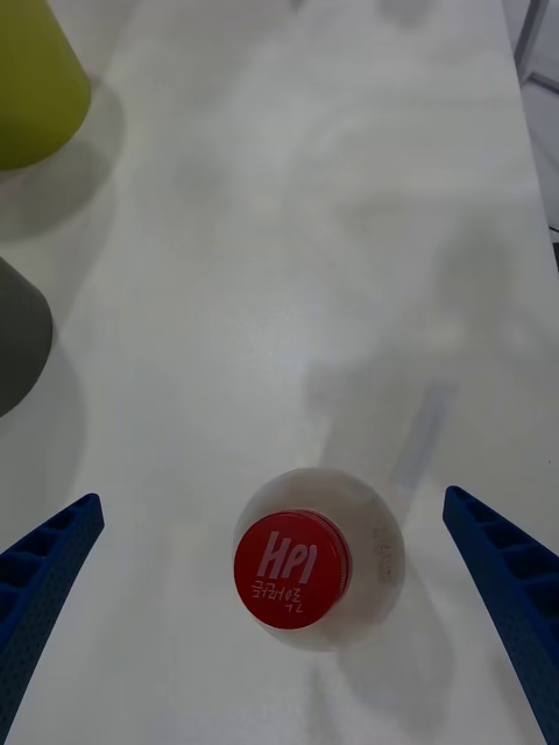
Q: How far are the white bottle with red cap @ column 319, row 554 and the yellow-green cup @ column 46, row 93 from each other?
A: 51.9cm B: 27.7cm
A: A
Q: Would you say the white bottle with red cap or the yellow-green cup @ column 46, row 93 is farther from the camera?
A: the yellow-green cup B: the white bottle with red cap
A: A
